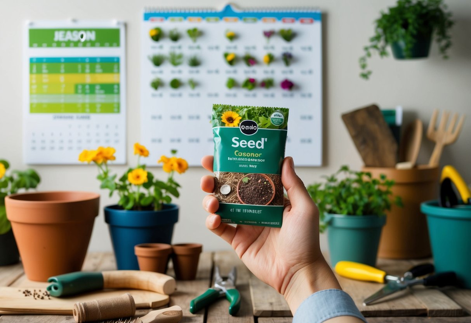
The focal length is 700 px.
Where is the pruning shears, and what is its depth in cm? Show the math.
Position in the image: (393, 280)
Endpoints: (335, 270), (455, 280)
Size in pixels = √((455 - 335)² + (280 - 270)²) = 120 px
Real size ≈ 22.7 cm
Depth = focal length · real size / size in pixels = 700 · 22.7 / 120 = 132.4 cm
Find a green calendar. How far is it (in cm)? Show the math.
Position in the image: (73, 90)
Endpoints: (66, 163), (80, 22)
Size in pixels = √((80 - 66)² + (163 - 22)²) = 142 px
Real size ≈ 33.3 cm
Depth = focal length · real size / size in pixels = 700 · 33.3 / 142 = 164.2 cm
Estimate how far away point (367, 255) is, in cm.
141.3
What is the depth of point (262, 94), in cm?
163.7
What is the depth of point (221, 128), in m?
1.11
